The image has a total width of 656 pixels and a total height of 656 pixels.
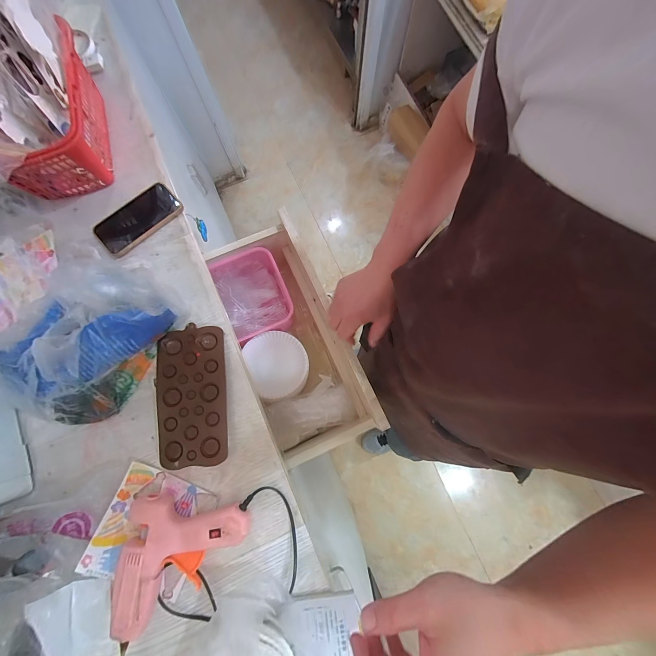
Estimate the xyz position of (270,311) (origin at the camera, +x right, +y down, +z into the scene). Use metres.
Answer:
(-0.124, -0.035, 0.624)

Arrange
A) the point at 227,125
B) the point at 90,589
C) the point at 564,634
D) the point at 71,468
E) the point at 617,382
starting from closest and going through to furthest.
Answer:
the point at 617,382
the point at 564,634
the point at 90,589
the point at 71,468
the point at 227,125

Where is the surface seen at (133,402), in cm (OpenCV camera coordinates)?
(-30.7, 11.8, 45.5)

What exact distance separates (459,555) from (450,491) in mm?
312

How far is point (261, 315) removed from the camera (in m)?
0.617

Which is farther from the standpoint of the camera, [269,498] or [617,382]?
[269,498]

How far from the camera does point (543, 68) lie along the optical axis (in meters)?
0.176

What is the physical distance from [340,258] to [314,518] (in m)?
1.230

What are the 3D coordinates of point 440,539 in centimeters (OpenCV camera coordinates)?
(52.1, 97.9, 133.7)

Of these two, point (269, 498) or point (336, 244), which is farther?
point (336, 244)

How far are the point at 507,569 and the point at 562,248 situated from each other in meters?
1.669

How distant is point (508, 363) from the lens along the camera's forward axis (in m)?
0.214

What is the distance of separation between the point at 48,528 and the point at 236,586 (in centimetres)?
26.0

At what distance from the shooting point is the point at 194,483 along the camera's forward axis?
43.1 centimetres

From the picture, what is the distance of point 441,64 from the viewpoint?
4.546ft

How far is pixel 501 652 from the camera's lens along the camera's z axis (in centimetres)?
22.0

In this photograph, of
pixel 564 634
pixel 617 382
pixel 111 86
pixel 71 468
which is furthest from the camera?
pixel 111 86

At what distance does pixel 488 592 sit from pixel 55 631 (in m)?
0.523

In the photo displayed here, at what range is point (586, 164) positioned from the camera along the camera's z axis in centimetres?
15.9

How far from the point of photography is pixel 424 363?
0.908ft

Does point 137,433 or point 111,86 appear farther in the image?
point 111,86

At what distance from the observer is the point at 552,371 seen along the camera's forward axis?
0.190 meters

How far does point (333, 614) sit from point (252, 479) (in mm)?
205
